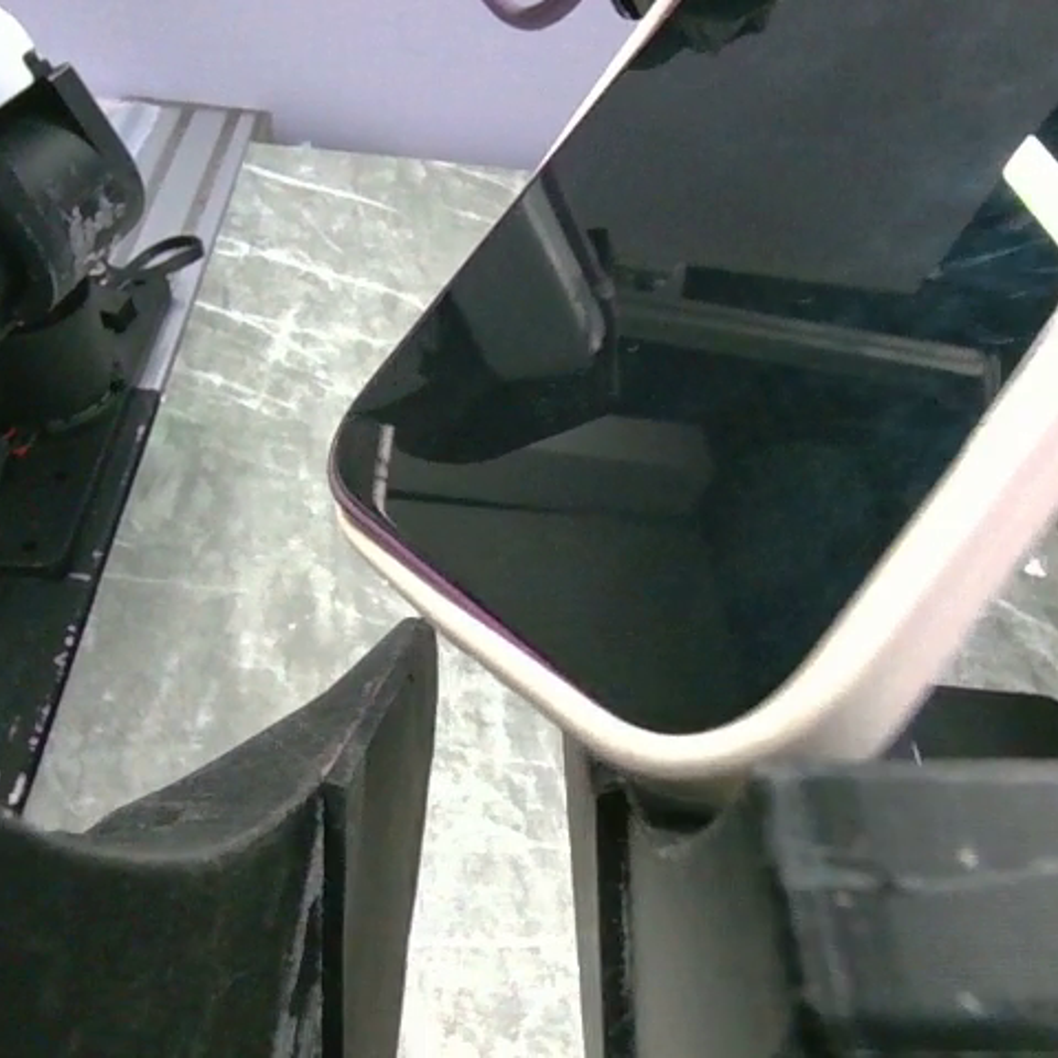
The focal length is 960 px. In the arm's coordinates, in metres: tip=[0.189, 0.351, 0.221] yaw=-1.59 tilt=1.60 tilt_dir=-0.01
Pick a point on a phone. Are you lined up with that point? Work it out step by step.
Phone: at (763, 380)
Going straight down, the gripper lands at: (500, 644)
Gap right in the image ≈ 0.015 m
Gap up in the image ≈ -0.023 m (as if seen from straight overhead; perspective puts the point's pixel above the landing spot)
Image right, in the arm's axes = (cos(yaw), sin(yaw)) = (cos(-1.59), sin(-1.59)) = (-0.019, -1.000)
Image up, in the arm's axes = (-sin(yaw), cos(yaw)) = (1.000, -0.019)
Move = gap right × image right + gap up × image up = 0.015 × (-0.019, -1.000) + (-0.023) × (1.000, -0.019) = (-0.023, -0.015) m
New position = tip + move = (0.189, 0.351) + (-0.023, -0.015) = (0.166, 0.336) m
Distance to move = √((-0.023)² + (-0.015)²) = 0.027 m
Lined up (within 0.02 m)? 0.027 ≥ 0.02, so no
